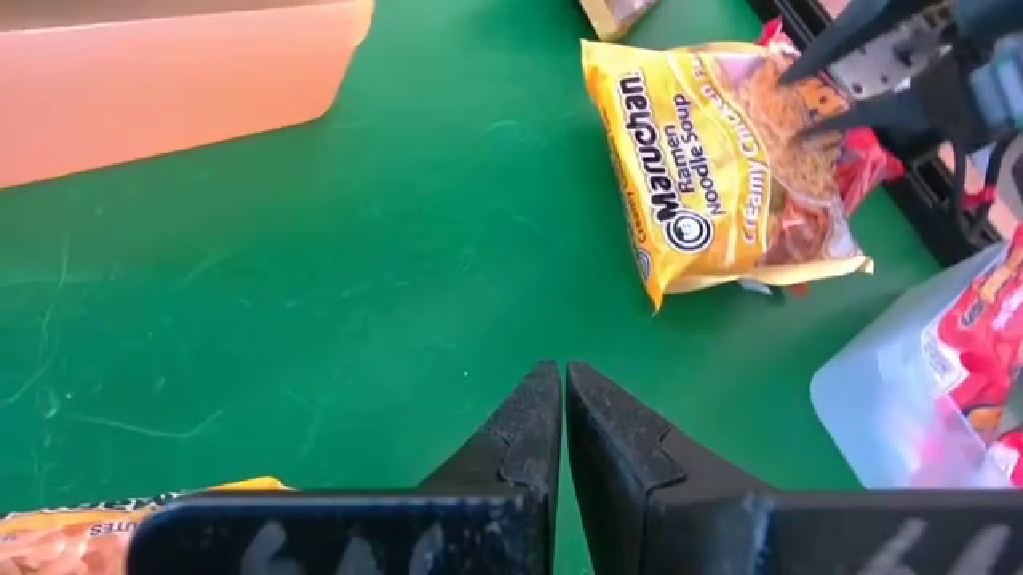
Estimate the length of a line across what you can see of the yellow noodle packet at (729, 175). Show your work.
True size ≈ 12.5 cm
Opposite edges: (699, 46), (753, 278)
Size in the image = √((753 - 699)² + (278 - 46)²) = 238 px
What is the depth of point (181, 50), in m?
0.15
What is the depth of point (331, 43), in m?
0.18
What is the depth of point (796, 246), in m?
0.25
